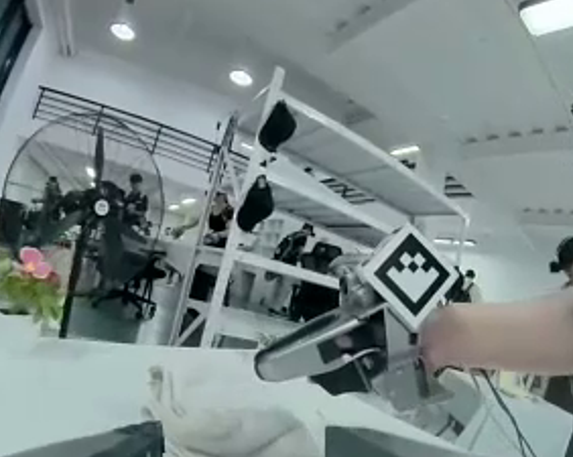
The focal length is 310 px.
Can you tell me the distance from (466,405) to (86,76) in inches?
329.83

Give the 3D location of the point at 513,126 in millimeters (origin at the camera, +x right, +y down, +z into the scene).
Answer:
(2213, -1048, 2721)

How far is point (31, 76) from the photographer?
4859mm

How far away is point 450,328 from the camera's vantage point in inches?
10.35

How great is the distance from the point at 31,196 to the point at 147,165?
0.57m

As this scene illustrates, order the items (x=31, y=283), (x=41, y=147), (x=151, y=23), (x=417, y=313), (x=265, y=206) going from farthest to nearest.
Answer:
1. (x=151, y=23)
2. (x=265, y=206)
3. (x=41, y=147)
4. (x=31, y=283)
5. (x=417, y=313)

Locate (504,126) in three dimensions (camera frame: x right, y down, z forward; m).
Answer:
(2.160, -1.056, 2.781)

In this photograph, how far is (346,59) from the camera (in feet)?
8.15

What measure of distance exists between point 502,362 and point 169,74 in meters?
8.22

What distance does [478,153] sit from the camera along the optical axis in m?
3.13

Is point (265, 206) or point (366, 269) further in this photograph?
point (265, 206)

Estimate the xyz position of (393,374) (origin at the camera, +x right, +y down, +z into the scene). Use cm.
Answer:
(9.8, 12.6, 24.9)

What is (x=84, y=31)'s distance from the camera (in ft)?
17.61

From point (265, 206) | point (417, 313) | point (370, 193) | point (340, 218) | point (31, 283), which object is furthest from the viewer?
point (370, 193)

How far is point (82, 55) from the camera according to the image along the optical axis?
19.111 ft

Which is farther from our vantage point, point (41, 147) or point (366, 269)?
point (41, 147)

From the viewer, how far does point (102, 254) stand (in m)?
1.23

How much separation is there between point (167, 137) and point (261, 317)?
20.682 ft

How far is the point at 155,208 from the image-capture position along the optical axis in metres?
1.46

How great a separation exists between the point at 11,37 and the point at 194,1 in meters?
5.25

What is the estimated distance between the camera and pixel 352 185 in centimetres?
260.8

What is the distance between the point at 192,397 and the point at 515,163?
13.743 ft

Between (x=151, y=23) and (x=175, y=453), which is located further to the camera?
(x=151, y=23)
